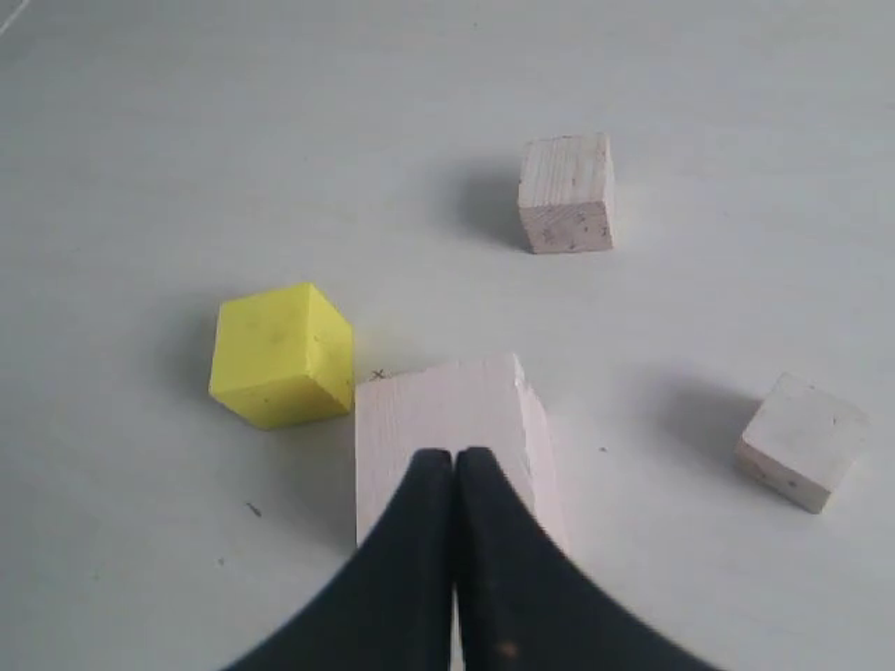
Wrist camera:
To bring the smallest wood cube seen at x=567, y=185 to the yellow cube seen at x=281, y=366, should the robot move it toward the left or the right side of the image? left
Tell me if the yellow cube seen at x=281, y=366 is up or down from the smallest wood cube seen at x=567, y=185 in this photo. down
